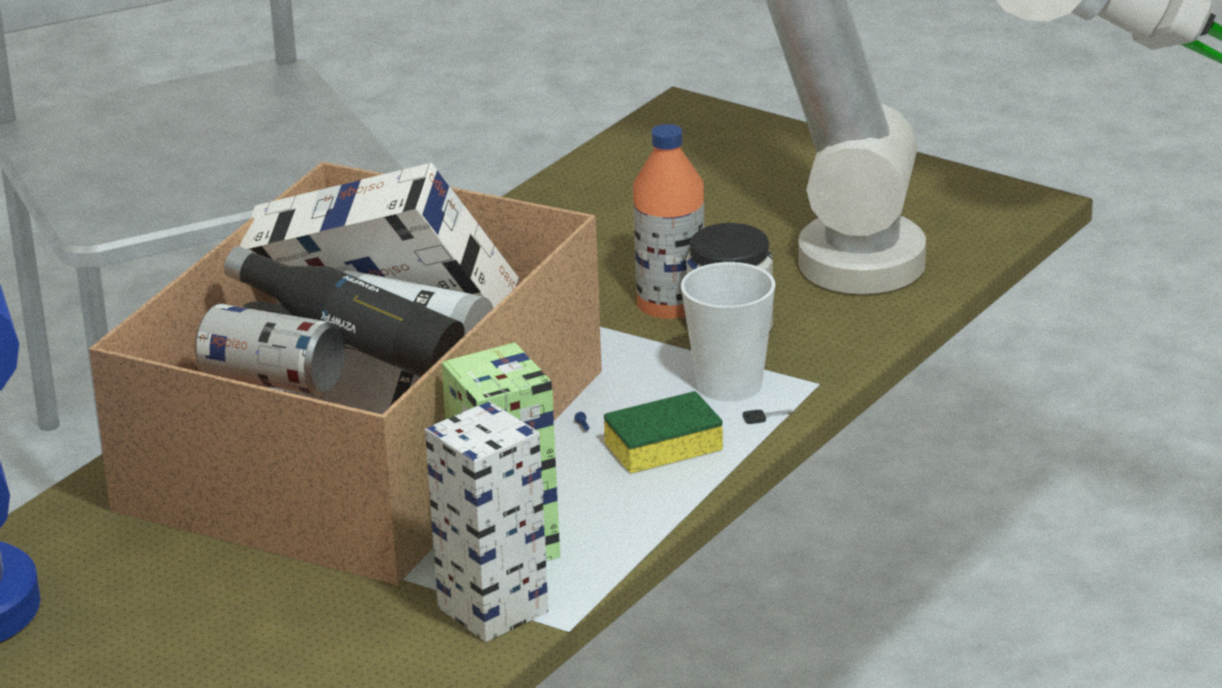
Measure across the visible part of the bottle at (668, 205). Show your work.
Physical size: about 19.9 cm
Opposite edges: (666, 124), (672, 318)
Size in pixels = sqrt((672 - 666)^2 + (318 - 124)^2) = 194 px
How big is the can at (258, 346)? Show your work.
Physical size: about 13.5 cm
Opposite edges: (195, 335), (343, 362)
Size in pixels = sqrt((343 - 195)^2 + (362 - 335)^2) = 150 px
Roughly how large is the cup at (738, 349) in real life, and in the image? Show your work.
Physical size: about 13.1 cm
Opposite edges: (724, 262), (746, 398)
Size in pixels = sqrt((746 - 724)^2 + (398 - 262)^2) = 138 px
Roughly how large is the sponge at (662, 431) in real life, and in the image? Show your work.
Physical size: about 10.6 cm
Opposite edges: (607, 446), (719, 417)
Size in pixels = sqrt((719 - 607)^2 + (446 - 417)^2) = 116 px
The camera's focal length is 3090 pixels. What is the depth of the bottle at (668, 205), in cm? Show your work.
Distance from the camera = focal length * physical size / size in pixels = 3090 * 19.9 / 194 = 317.0 cm
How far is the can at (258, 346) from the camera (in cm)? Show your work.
Distance from the camera = focal length * physical size / size in pixels = 3090 * 13.5 / 150 = 278.1 cm
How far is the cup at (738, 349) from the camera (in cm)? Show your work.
Distance from the camera = focal length * physical size / size in pixels = 3090 * 13.1 / 138 = 293.3 cm
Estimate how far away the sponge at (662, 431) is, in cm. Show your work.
Distance from the camera = focal length * physical size / size in pixels = 3090 * 10.6 / 116 = 282.4 cm
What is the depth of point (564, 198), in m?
3.319
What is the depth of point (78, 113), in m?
3.974
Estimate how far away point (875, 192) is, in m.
3.059
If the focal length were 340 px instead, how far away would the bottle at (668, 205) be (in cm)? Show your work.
Distance from the camera = focal length * physical size / size in pixels = 340 * 19.9 / 194 = 34.9 cm
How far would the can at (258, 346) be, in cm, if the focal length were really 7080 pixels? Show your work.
Distance from the camera = focal length * physical size / size in pixels = 7080 * 13.5 / 150 = 637.2 cm
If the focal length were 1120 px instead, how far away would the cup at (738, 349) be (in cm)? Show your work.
Distance from the camera = focal length * physical size / size in pixels = 1120 * 13.1 / 138 = 106.3 cm
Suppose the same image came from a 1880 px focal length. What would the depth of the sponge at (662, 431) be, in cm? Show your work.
Distance from the camera = focal length * physical size / size in pixels = 1880 * 10.6 / 116 = 171.8 cm
